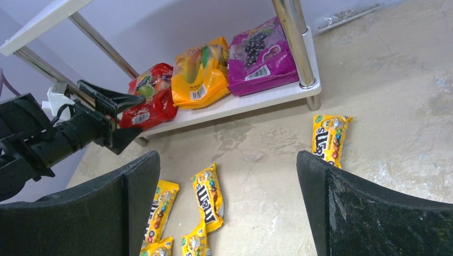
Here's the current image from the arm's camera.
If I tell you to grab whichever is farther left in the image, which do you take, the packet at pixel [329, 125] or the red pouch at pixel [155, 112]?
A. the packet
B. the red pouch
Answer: B
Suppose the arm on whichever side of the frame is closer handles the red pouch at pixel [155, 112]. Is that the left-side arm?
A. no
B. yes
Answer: B
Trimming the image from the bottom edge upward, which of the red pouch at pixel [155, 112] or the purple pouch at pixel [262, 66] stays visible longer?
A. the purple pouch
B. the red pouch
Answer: A
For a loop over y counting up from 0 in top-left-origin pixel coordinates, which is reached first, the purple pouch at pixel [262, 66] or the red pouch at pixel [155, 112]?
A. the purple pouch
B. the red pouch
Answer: A
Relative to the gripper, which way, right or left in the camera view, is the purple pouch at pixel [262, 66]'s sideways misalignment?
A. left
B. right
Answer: B
